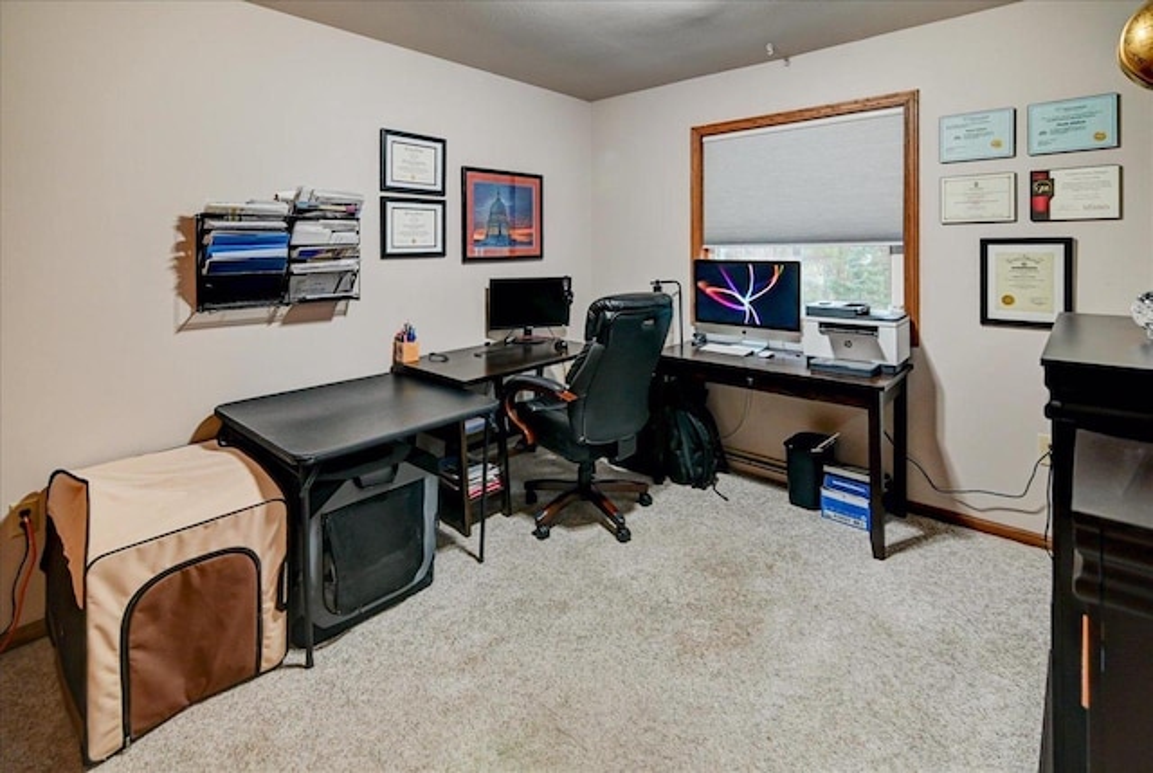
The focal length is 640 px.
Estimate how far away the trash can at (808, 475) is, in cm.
324.0
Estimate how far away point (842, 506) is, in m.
3.049
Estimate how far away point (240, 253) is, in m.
2.510
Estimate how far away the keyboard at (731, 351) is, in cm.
353.3
